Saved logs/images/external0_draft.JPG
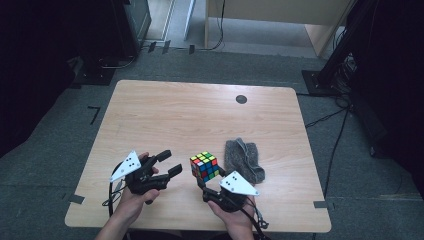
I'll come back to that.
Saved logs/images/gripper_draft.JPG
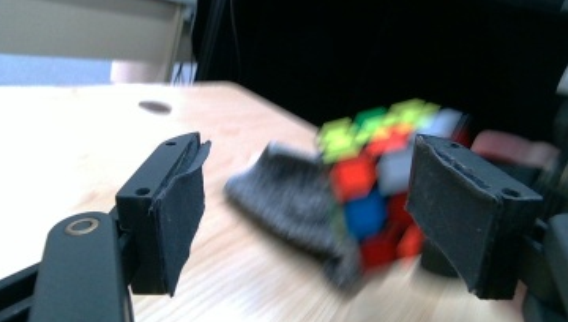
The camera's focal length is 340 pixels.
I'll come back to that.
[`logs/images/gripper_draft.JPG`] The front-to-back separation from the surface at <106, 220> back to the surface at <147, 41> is 171.1 centimeters.
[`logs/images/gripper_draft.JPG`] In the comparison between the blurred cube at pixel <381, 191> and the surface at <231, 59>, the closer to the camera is the blurred cube at pixel <381, 191>.
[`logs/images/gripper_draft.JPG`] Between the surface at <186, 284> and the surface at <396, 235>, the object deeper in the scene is the surface at <186, 284>.
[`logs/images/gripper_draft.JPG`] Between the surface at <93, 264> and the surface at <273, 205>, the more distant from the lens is the surface at <273, 205>.
